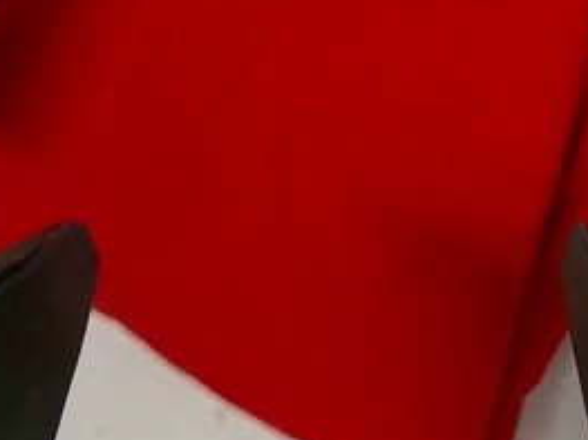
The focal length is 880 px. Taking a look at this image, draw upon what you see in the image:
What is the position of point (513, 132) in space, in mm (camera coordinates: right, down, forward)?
(65, -26, 256)

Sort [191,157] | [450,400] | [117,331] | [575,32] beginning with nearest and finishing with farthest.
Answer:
[575,32], [450,400], [191,157], [117,331]

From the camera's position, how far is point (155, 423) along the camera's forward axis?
1.239 feet

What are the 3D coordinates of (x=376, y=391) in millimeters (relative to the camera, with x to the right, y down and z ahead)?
(27, 55, 286)

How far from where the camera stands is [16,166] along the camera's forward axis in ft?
1.11

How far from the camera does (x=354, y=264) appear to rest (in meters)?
0.28

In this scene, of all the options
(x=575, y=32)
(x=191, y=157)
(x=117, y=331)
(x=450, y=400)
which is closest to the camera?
(x=575, y=32)

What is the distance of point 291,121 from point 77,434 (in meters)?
0.20

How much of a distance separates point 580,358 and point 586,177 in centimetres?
12.0

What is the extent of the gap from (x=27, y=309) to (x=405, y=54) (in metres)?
0.18

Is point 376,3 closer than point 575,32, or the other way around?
point 575,32

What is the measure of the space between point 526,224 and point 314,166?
73 millimetres

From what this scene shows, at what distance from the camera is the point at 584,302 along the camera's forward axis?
0.449ft

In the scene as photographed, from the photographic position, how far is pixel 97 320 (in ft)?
1.28

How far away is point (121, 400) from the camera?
0.39 meters

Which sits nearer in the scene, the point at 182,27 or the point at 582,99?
the point at 582,99

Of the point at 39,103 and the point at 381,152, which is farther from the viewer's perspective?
the point at 39,103

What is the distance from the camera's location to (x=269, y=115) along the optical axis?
11.51 inches

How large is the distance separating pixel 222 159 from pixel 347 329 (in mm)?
72

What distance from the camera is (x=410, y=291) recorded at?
0.899 feet

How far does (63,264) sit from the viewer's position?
139 mm

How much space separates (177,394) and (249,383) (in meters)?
0.07

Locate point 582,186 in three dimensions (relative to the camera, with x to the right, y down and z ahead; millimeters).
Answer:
(84, -10, 248)
